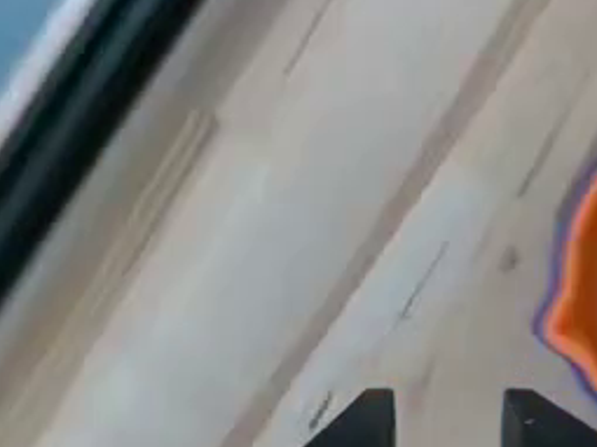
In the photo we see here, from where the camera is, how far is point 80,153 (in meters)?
0.257

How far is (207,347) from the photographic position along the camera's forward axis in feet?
0.788

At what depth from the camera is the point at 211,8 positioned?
260 millimetres

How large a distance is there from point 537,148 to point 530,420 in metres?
0.148

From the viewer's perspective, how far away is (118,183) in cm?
25.8

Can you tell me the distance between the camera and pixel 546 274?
21.6cm

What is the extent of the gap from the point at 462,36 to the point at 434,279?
7.6 centimetres

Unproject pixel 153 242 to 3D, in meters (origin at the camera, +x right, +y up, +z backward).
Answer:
(-0.046, -0.007, -0.251)

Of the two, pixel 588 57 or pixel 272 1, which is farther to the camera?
pixel 272 1

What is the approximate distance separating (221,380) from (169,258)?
43 mm

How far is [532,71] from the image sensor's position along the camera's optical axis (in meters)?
0.228

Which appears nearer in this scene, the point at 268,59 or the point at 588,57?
the point at 588,57

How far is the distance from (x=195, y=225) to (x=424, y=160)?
0.076m

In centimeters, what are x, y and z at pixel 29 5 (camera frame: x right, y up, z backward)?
(-42.8, 34.8, -131.9)

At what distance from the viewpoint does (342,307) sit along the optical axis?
0.231m

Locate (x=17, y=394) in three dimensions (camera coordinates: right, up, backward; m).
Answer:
(-0.091, -0.056, -0.255)

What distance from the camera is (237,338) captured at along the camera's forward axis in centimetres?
23.8

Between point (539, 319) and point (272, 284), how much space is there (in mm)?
82

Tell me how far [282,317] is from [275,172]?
1.81 inches

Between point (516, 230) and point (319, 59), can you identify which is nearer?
point (516, 230)

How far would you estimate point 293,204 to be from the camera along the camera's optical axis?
0.790 ft
